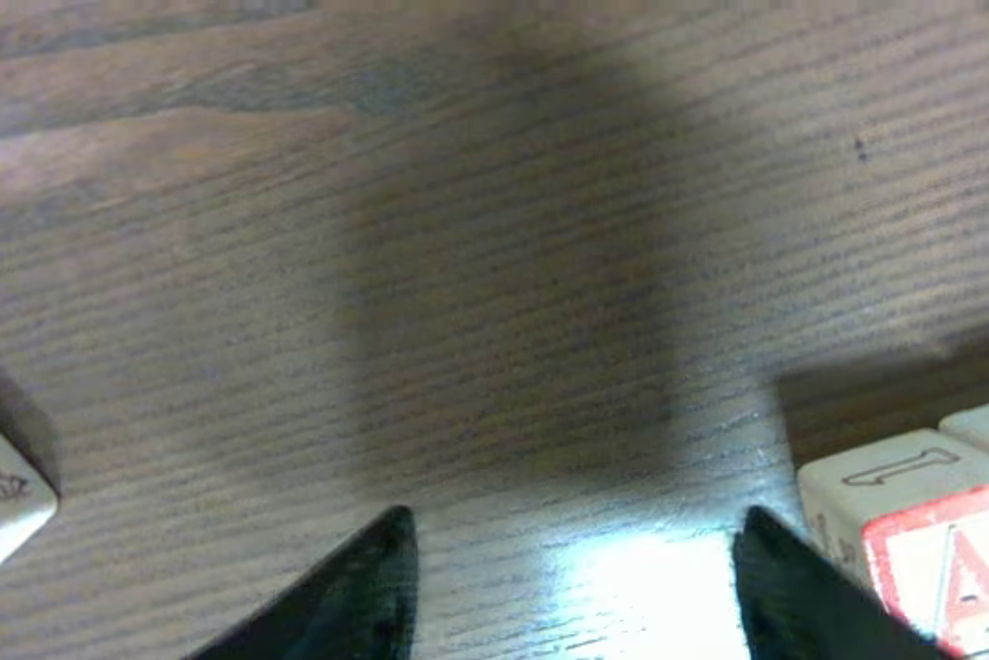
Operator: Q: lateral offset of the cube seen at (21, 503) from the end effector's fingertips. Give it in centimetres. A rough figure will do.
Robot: 11 to the left
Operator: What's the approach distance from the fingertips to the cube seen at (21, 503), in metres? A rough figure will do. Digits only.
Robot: 0.02
